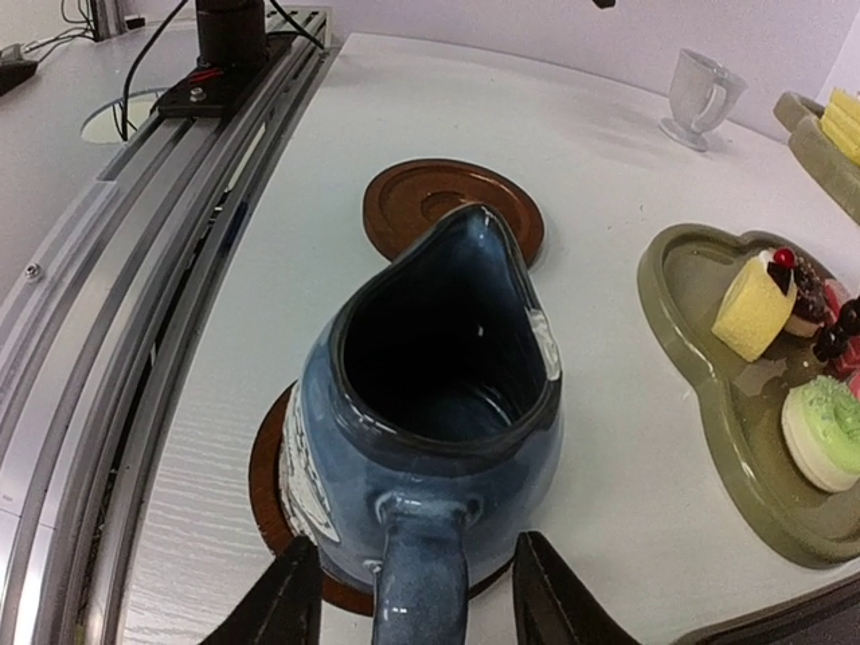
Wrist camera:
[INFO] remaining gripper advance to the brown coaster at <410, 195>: 22.0 cm
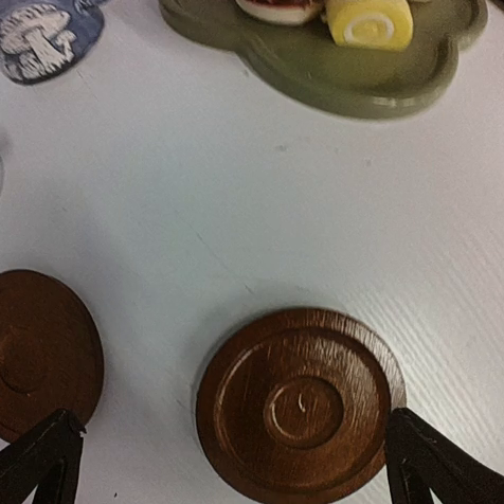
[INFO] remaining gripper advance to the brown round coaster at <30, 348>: 8.1 cm
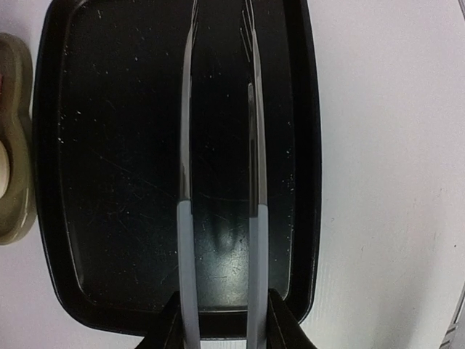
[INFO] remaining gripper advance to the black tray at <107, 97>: 14.5 cm
